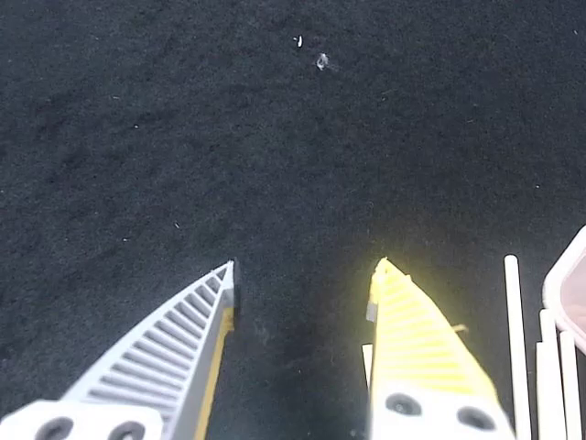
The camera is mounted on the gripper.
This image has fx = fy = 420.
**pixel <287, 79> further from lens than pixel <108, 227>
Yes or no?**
yes

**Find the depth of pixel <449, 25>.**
28.2 cm

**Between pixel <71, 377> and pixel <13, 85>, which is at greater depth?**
pixel <13, 85>

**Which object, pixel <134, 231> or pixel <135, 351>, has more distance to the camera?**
pixel <134, 231>

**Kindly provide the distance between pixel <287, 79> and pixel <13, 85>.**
14.1 cm

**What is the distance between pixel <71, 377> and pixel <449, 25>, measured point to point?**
29.7 cm

